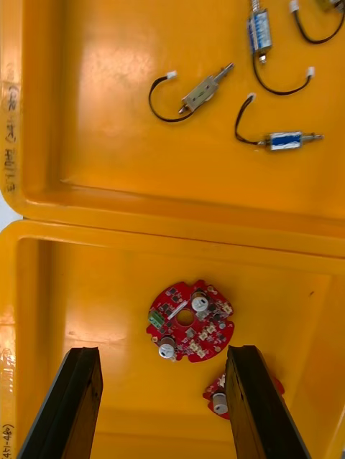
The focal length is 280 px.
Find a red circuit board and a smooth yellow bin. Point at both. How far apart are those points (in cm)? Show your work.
Red circuit board: pixel (208, 333), depth: about 30.2 cm
Smooth yellow bin: pixel (50, 290), depth: about 30.0 cm
Difference in the image plane: about 17.4 cm
Depth difference = 30.2 - 30.0 = 0.2 cm
Distance = sqrt(difference in the image plane^2 + depth difference^2) = sqrt(17.4^2 + 0.2^2) = 17.4 cm
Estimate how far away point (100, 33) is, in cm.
24.0
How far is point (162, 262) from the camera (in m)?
0.294
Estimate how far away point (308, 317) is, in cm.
31.6
